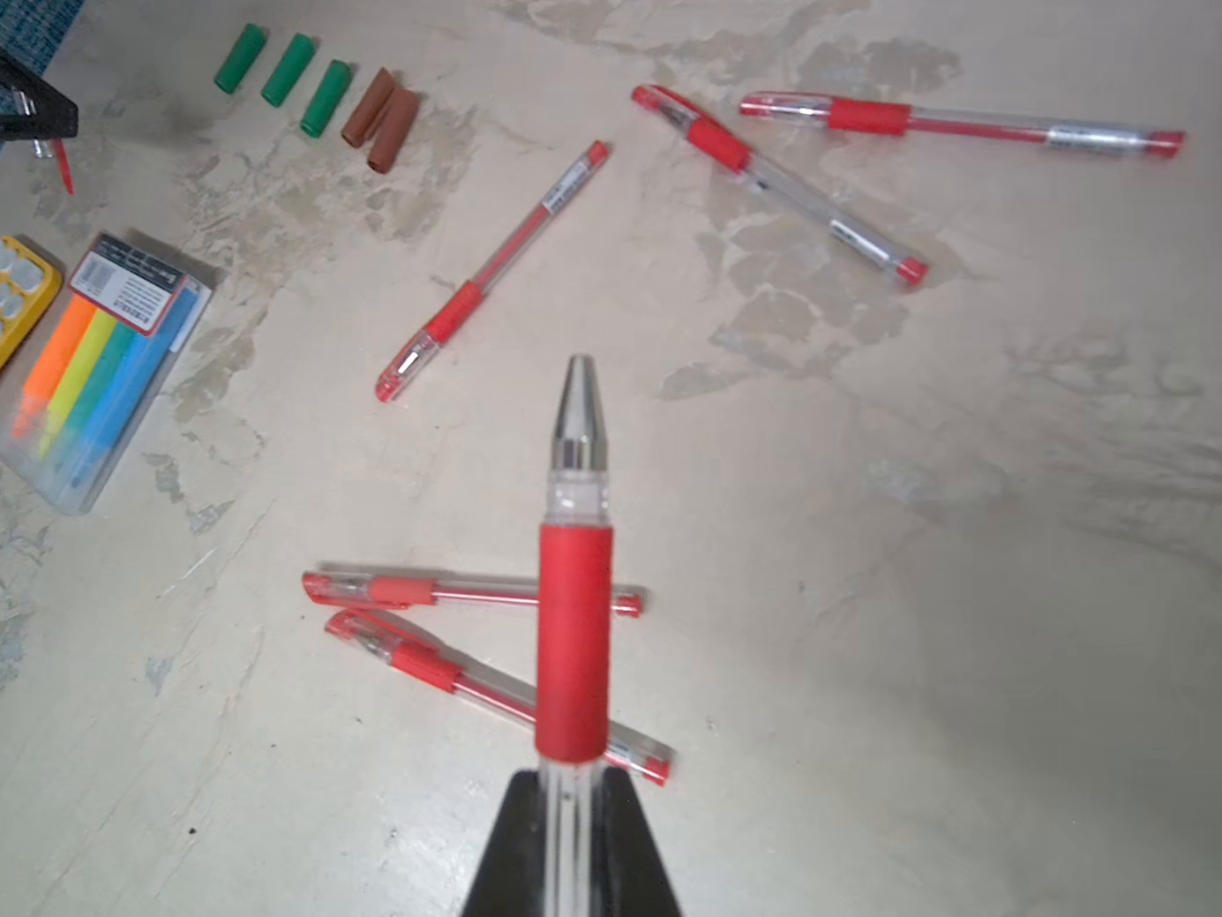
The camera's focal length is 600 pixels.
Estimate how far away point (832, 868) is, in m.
0.19
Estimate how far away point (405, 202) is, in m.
0.32
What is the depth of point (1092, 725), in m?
0.18
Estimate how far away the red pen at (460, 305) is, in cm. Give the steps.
Physical size: about 15.4 cm
Opposite edges: (377, 397), (606, 145)
Apparent size = sqrt((606 - 377)^2 + (397 - 145)^2) = 341 px
Depth = focal length * physical size / apparent size = 600 * 15.4 / 341 = 27.1 cm
